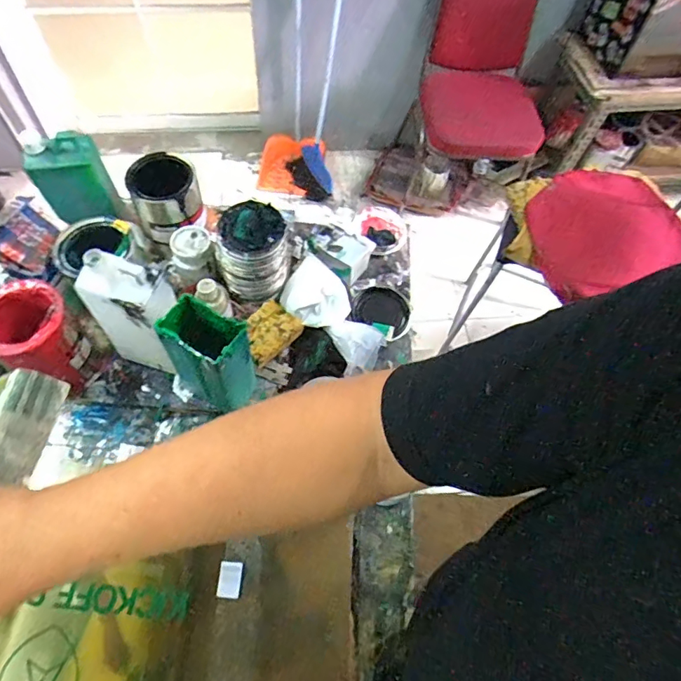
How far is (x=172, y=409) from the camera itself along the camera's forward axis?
702 mm

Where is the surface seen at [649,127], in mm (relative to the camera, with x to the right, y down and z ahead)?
(1202, -836, 1887)

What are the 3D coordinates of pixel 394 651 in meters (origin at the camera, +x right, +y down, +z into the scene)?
(0.064, 0.375, 0.605)

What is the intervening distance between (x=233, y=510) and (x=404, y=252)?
0.667m

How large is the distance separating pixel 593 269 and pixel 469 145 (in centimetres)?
96.2

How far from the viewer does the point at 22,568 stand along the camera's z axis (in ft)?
0.820

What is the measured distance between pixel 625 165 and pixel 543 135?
1.479 ft

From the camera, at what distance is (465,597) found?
62.5 centimetres

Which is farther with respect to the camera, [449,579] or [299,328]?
[299,328]

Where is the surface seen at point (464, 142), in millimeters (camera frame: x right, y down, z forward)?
(495, -801, 1910)

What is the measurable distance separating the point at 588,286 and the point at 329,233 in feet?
2.296

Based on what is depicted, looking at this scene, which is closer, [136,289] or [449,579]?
[136,289]

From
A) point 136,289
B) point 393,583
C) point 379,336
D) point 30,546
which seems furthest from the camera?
point 379,336

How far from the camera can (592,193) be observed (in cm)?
126.6

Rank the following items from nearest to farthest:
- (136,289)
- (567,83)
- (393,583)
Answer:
1. (136,289)
2. (393,583)
3. (567,83)

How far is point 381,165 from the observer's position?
6.637ft

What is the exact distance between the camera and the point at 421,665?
1.968ft

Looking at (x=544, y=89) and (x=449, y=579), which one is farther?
(x=544, y=89)

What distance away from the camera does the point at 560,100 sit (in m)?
1.778

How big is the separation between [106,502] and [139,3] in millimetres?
2142

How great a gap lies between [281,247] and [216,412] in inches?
10.23

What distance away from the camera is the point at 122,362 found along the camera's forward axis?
0.726 metres

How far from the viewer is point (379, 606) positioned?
0.624 meters
